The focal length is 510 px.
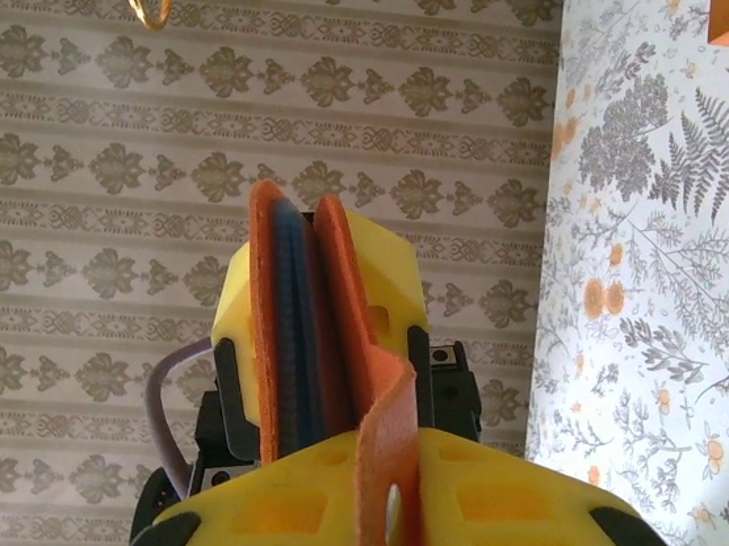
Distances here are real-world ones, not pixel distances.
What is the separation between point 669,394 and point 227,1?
0.69m

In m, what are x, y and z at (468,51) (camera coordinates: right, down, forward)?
(0.143, -0.305, 0.692)

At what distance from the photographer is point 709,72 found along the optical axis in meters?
0.34

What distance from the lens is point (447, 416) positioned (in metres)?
0.18

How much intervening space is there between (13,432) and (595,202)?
788mm

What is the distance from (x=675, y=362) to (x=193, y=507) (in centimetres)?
38.1

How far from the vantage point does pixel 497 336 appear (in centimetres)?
71.6

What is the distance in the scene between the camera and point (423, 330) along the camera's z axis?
139 mm

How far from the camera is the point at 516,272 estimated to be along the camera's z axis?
711mm

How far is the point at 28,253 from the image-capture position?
2.294ft

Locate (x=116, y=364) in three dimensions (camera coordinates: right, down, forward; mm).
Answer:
(-336, 123, 709)

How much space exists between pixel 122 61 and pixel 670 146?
26.18 inches

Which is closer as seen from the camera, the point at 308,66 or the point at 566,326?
the point at 566,326

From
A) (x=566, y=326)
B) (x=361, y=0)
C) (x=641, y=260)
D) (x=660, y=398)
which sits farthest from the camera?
(x=361, y=0)

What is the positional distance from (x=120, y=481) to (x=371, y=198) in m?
0.52

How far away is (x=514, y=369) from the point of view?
719 mm

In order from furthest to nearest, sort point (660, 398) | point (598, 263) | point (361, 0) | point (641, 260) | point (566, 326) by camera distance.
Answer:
point (361, 0)
point (566, 326)
point (598, 263)
point (641, 260)
point (660, 398)

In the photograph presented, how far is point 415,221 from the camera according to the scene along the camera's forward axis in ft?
2.32

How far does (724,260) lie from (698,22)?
0.18m

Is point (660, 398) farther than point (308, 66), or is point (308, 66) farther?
point (308, 66)

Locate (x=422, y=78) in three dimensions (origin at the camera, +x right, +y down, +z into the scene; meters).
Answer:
(0.080, -0.268, 0.693)

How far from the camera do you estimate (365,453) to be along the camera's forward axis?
0.07m

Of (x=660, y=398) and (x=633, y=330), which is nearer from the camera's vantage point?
(x=660, y=398)
